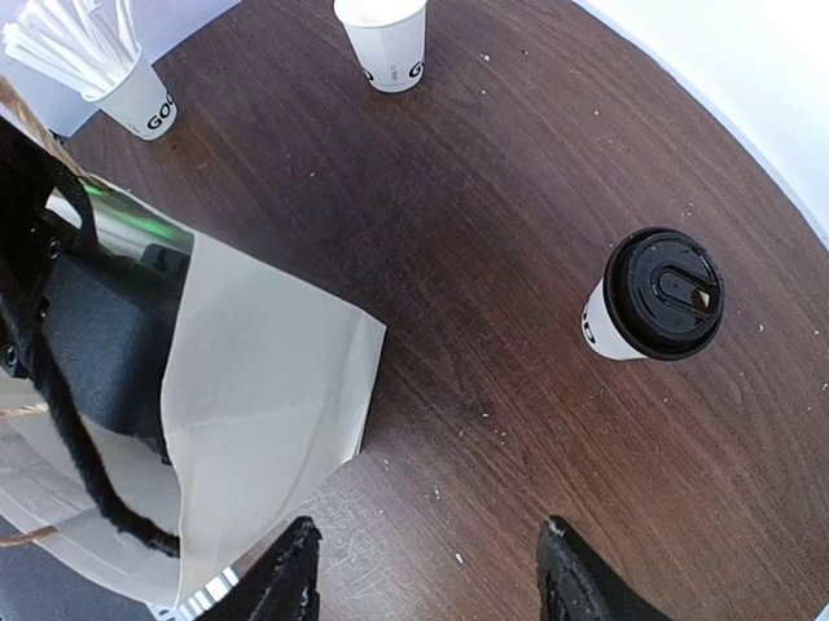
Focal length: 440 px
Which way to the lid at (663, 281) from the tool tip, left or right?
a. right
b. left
a
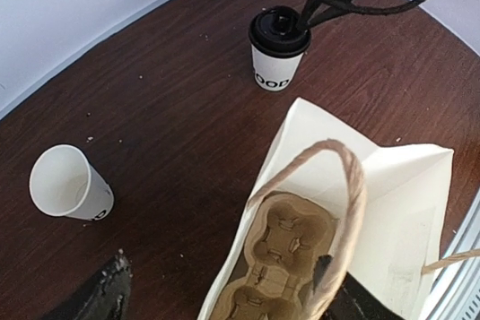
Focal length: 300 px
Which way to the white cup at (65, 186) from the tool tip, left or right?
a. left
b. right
a
